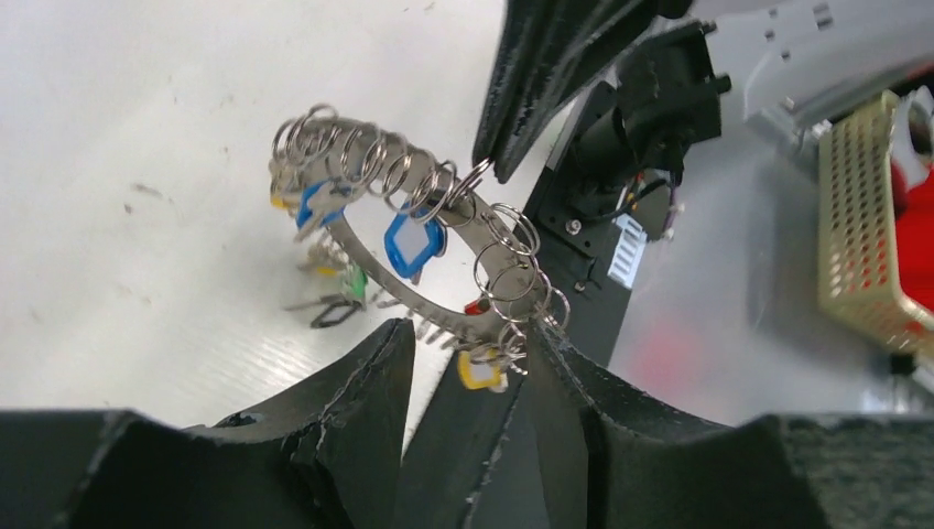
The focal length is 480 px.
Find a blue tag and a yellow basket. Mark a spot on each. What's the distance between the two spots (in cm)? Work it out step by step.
Blue tag: pixel (413, 239), depth ≈ 17.4 cm
Yellow basket: pixel (864, 300), depth ≈ 51.9 cm
Offset in the image plane ≈ 45.3 cm
Depth offset = 51.9 − 17.4 = 34.5 cm
Distance = √(offset in the image plane² + depth offset²) = √(45.3² + 34.5²) = 56.9 cm
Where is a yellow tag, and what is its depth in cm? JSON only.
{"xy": [481, 375], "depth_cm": 20.5}
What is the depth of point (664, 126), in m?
0.353
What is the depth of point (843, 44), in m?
0.301
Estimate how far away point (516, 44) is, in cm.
12.6
